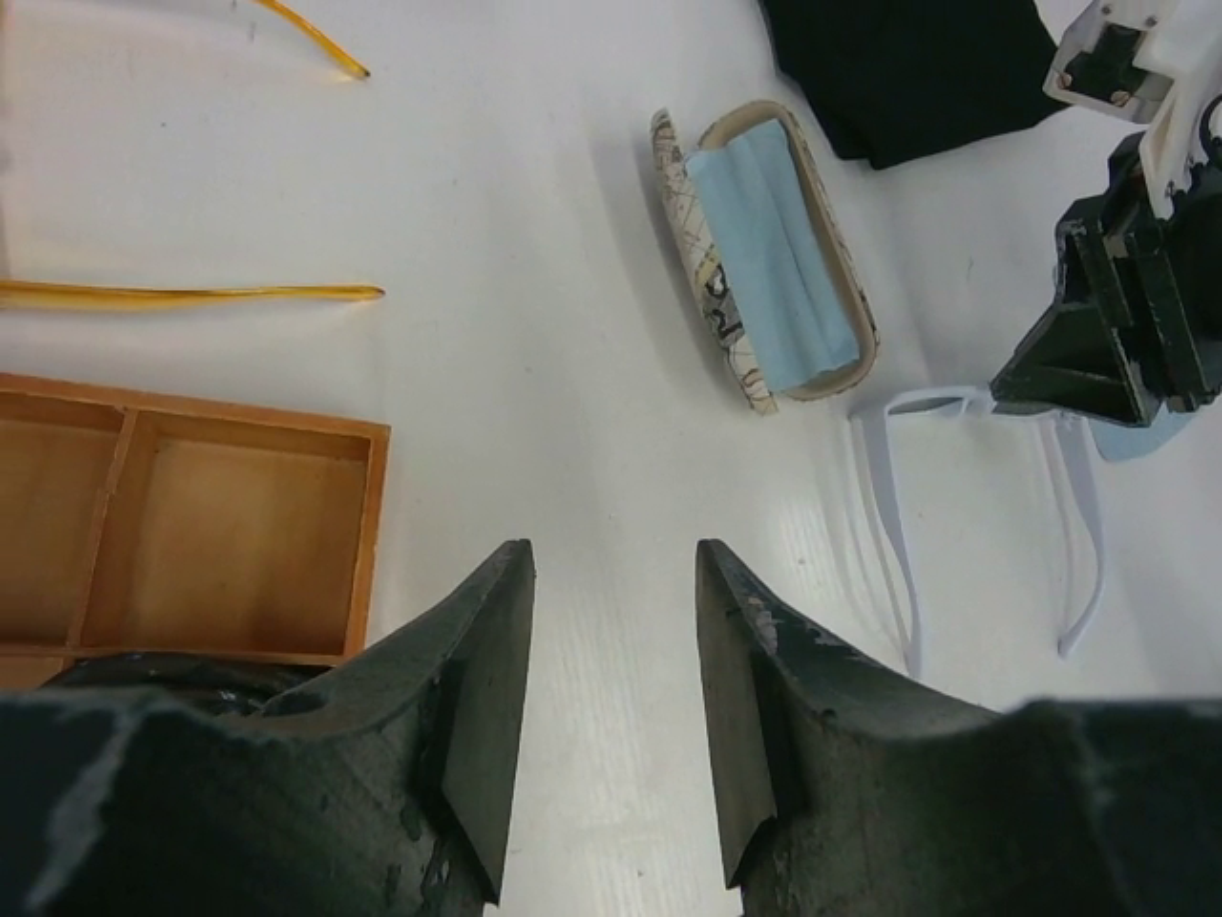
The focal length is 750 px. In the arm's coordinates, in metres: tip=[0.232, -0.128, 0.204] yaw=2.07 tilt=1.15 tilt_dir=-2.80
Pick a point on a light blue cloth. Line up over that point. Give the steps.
Light blue cloth: pixel (749, 190)
Spot straight below the gripper: (468, 604)
Gap right in the picture ≈ 0.134 m
Gap up in the picture ≈ 0.216 m
Picture right, in the arm's axes = (cos(yaw), sin(yaw)) = (cos(2.07), sin(2.07)) = (-0.479, 0.878)
Picture up, in the arm's axes = (-sin(yaw), cos(yaw)) = (-0.878, -0.479)
Move = gap right × picture right + gap up × picture up = 0.134 × (-0.479, 0.878) + 0.216 × (-0.878, -0.479) = (-0.254, 0.014) m
New position = tip + move = (0.232, -0.128) + (-0.254, 0.014) = (-0.022, -0.114) m
Length of the move = √((-0.254)² + 0.014²) = 0.254 m
Lined up already (within 0.02 m)? 0.254 ≥ 0.02, so no
